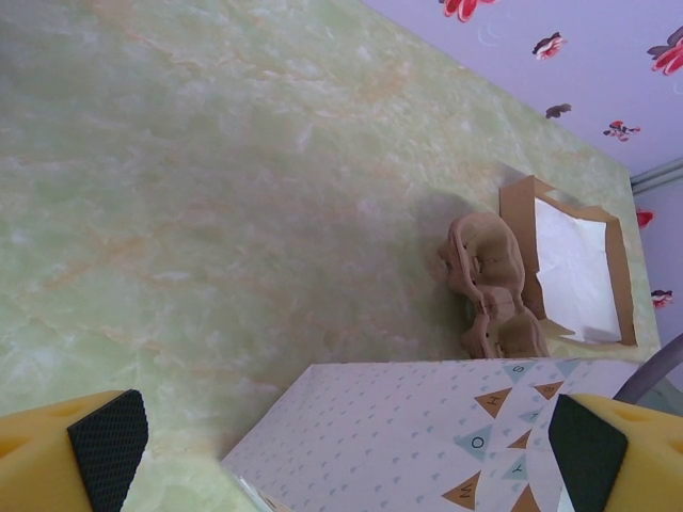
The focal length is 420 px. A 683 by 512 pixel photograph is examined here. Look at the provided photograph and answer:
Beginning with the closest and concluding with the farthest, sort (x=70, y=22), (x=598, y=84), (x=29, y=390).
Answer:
(x=29, y=390) < (x=70, y=22) < (x=598, y=84)

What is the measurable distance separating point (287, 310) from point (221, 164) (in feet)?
0.498

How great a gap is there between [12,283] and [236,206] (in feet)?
0.589

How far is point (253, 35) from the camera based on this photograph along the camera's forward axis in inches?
18.05

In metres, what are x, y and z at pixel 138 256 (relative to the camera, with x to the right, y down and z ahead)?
(-0.164, 0.001, 0.337)

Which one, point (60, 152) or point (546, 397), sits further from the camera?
point (60, 152)

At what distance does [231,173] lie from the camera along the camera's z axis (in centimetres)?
40.0

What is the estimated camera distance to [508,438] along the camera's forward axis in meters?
0.168

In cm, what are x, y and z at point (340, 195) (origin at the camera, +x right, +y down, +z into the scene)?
(-0.1, -6.5, 45.9)

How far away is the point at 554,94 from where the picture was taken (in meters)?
0.691

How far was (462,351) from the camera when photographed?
48.7cm

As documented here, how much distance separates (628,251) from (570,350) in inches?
11.82

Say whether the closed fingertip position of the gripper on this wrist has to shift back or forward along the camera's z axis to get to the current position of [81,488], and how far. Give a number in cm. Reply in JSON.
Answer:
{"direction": "back", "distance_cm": 2.2}

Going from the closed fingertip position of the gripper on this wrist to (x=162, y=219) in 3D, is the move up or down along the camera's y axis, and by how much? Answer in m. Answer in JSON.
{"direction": "up", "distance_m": 0.061}

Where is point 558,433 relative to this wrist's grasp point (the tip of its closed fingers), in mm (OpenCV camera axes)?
(46, 9, -5)

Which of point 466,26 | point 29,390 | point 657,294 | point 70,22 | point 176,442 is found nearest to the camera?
point 29,390

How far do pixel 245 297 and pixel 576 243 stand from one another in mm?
521

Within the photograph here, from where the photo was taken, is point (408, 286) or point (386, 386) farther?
point (408, 286)

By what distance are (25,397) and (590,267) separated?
2.288 ft

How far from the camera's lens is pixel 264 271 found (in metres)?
0.390

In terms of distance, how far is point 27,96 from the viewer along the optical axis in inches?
12.89

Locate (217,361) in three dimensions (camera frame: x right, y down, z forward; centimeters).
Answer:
(-10.3, 8.7, 34.6)

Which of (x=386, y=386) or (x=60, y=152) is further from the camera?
(x=60, y=152)

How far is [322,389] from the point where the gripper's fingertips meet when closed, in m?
0.229

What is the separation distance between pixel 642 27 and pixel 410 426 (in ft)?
2.151

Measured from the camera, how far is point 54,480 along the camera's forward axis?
6.7 cm

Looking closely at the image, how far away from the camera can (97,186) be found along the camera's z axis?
336 mm
